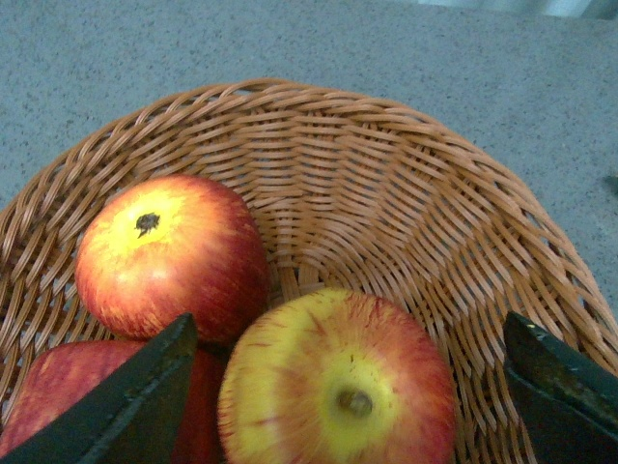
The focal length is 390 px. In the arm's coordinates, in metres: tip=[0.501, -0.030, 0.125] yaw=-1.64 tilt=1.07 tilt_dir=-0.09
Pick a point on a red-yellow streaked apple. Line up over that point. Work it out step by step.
Red-yellow streaked apple: at (338, 388)
Where the gripper would land: (332, 340)
Gap right in the picture ~ 0.002 m
Gap up in the picture ~ -0.014 m
Picture right, in the arm's axes = (cos(yaw), sin(yaw)) = (cos(-1.64), sin(-1.64)) = (-0.069, -0.998)
Picture up, in the arm's axes = (-sin(yaw), cos(yaw)) = (0.998, -0.069)
Move = gap right * picture right + gap up * picture up = 0.002 * (-0.069, -0.998) + (-0.014) * (0.998, -0.069) = (-0.014, -0.001) m
New position = tip + move = (0.501, -0.030) + (-0.014, -0.001) = (0.487, -0.031) m
Length of the move = sqrt((-0.014)**2 + (-0.001)**2) = 0.014 m
Already lined up (within 0.02 m)? 0.014 < 0.02, so yes
